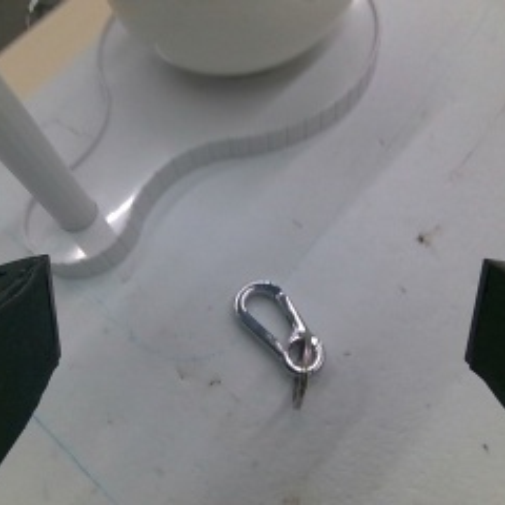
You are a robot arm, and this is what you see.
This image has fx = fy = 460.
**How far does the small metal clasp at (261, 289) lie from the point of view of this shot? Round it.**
Maybe 21cm.

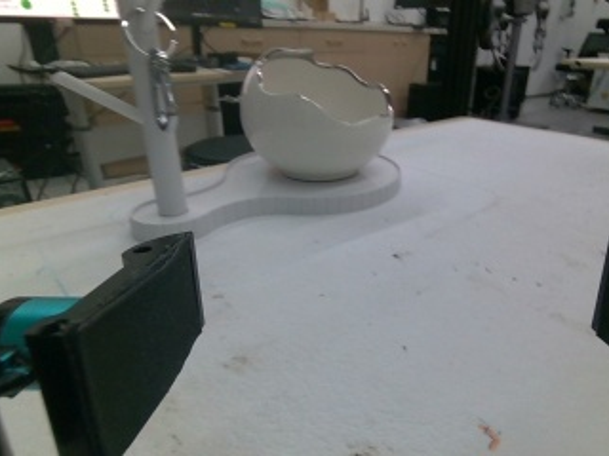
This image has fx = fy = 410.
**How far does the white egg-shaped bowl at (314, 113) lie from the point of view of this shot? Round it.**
Maybe 32cm.

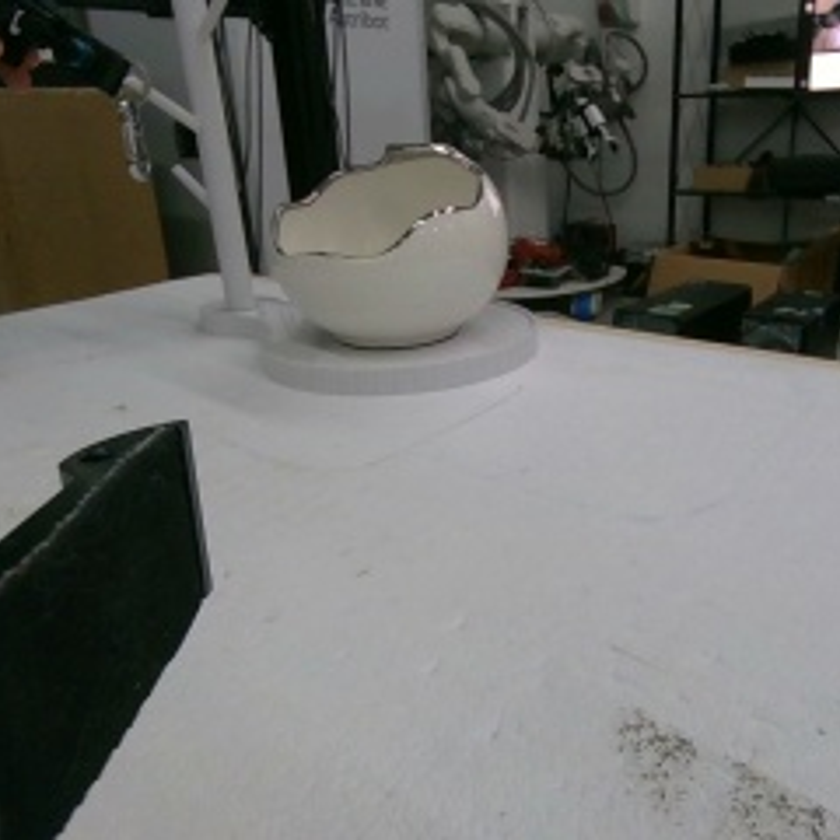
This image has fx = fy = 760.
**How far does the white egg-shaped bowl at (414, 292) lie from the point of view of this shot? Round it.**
Maybe 39cm.

